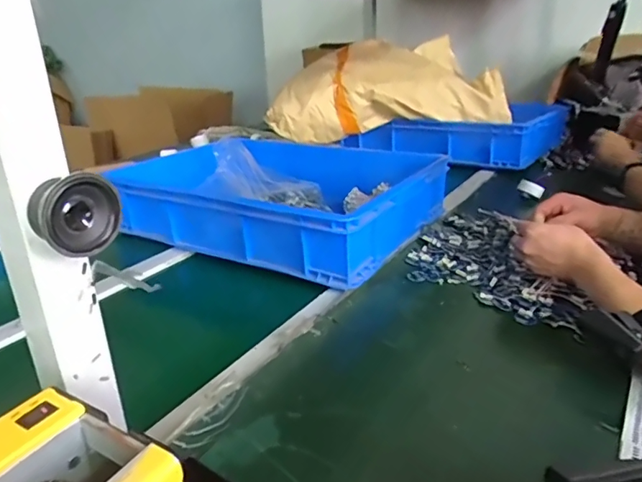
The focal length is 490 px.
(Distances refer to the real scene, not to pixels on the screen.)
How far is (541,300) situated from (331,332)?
30.0 centimetres

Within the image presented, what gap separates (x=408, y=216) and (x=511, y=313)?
26.5 centimetres

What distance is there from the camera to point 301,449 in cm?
45.9

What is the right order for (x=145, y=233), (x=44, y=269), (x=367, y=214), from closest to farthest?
(x=44, y=269)
(x=367, y=214)
(x=145, y=233)

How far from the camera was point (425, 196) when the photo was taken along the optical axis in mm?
895

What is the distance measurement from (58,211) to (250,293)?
531mm

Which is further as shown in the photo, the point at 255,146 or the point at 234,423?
the point at 255,146

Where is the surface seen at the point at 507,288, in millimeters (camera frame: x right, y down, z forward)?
(273, 70, 717)

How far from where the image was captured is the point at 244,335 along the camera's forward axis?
82.8 centimetres

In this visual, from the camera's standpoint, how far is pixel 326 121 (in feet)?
4.48

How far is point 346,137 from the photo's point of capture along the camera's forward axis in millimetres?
1471

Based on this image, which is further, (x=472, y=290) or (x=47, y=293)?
(x=472, y=290)

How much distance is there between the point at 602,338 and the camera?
20.59 inches

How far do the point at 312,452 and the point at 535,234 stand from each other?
414 millimetres

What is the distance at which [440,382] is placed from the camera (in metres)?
0.54

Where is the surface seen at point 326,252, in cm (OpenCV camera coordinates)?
(0.7, 1.7, 72.0)

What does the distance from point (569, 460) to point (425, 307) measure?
0.27 m

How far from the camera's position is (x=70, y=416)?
311 millimetres

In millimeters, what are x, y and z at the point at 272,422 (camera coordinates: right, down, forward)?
(-49, 183, 493)

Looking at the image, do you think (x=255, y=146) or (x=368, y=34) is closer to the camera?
(x=255, y=146)

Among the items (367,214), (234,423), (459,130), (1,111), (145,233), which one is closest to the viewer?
(1,111)

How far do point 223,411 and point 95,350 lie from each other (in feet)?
0.54

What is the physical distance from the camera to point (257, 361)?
1.958ft
